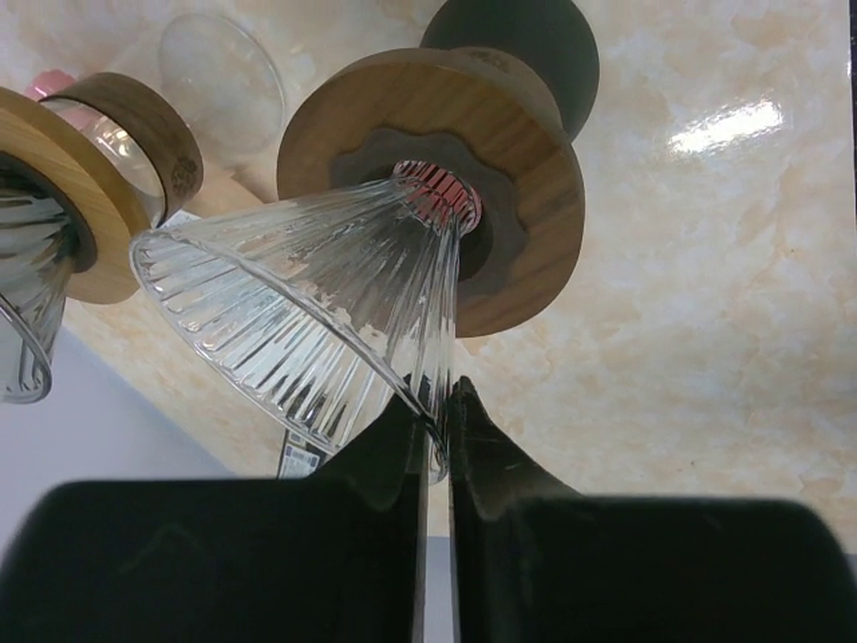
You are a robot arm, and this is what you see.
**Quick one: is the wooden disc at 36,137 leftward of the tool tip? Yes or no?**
Yes

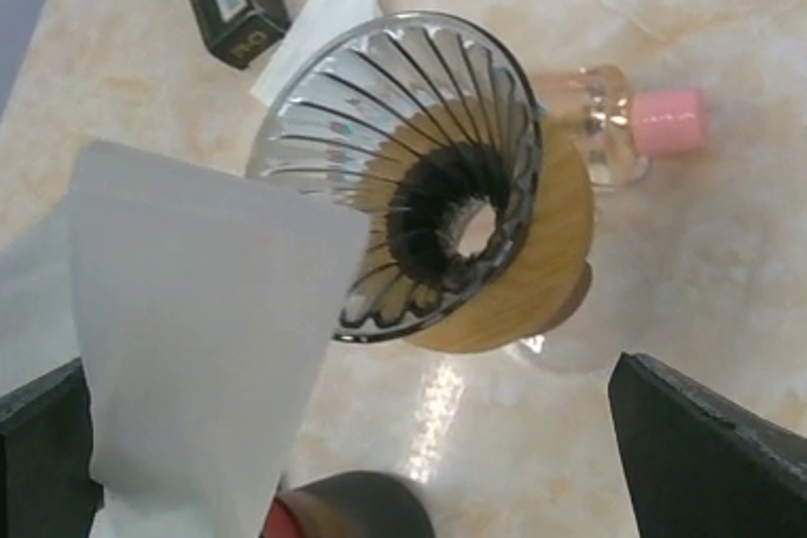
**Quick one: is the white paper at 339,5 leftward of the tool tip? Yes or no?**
Yes

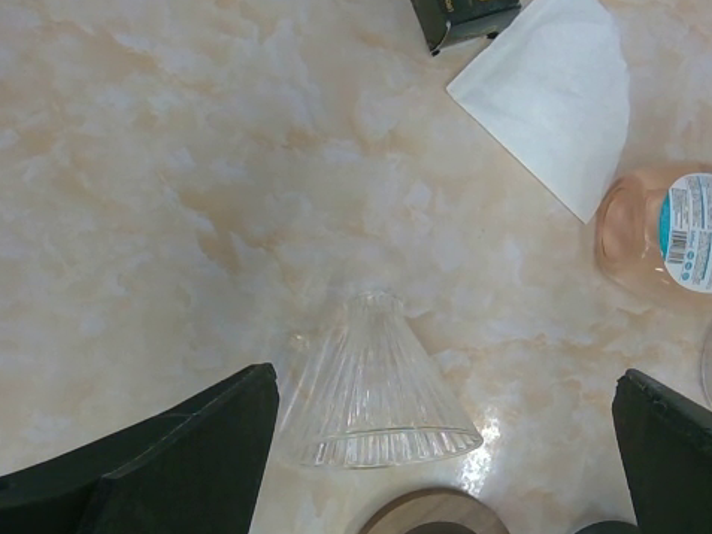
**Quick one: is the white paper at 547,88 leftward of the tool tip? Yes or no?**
No

